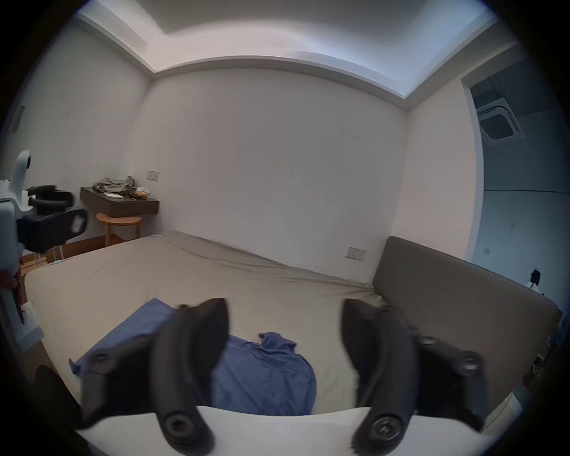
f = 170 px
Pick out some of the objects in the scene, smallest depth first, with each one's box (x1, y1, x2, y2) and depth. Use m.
white wall socket: [147, 170, 159, 181], 1.411 m
white wall socket: [346, 247, 366, 261], 1.420 m

